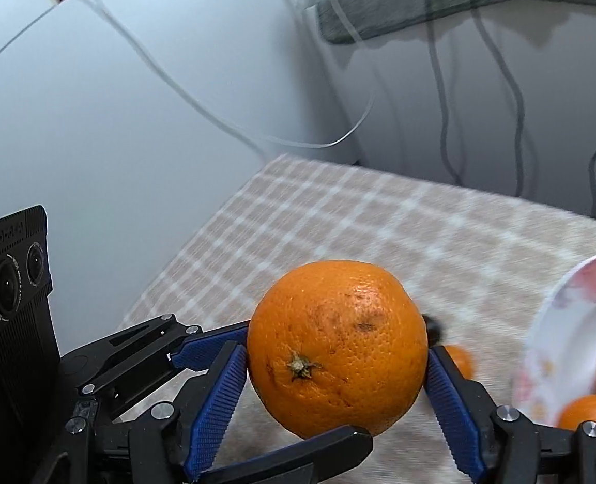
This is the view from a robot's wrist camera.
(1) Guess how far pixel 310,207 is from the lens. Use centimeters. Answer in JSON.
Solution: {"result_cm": 34.3}
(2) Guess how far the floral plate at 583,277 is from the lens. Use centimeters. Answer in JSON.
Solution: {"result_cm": 12.6}
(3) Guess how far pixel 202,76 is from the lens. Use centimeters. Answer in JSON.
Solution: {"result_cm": 38.1}
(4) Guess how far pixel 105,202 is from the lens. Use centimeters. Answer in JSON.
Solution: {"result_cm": 34.5}
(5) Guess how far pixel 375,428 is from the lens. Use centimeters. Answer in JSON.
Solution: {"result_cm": 9.3}
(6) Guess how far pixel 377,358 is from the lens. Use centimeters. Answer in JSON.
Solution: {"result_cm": 9.1}
